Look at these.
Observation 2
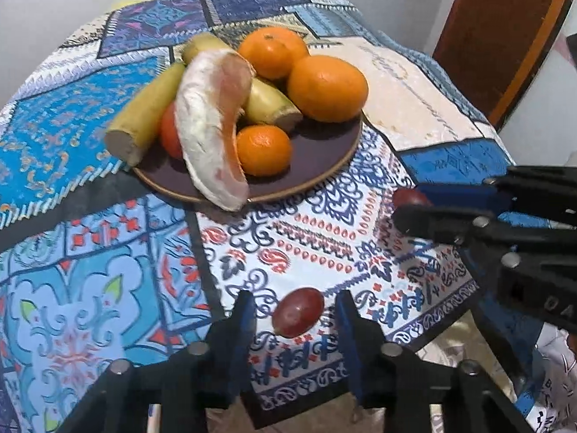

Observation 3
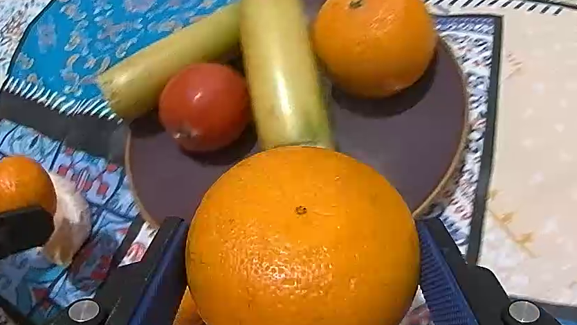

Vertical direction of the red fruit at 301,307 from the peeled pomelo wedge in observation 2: down
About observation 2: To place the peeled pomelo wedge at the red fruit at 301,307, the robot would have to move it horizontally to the right in the image.
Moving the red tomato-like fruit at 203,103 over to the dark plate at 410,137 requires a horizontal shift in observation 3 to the right.
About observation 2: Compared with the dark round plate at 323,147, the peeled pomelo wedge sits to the left in the photo.
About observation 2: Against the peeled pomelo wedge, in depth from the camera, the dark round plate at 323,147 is farther.
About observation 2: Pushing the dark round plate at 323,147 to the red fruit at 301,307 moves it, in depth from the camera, closer
